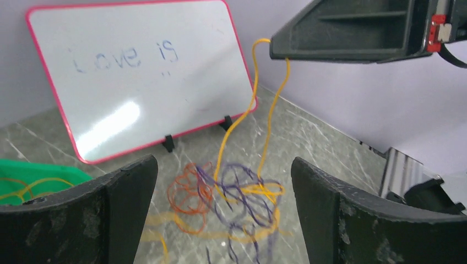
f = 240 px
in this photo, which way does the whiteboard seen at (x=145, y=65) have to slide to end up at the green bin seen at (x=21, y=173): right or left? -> left
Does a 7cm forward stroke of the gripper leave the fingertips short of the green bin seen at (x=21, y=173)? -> yes
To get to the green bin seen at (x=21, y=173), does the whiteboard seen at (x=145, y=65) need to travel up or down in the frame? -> down
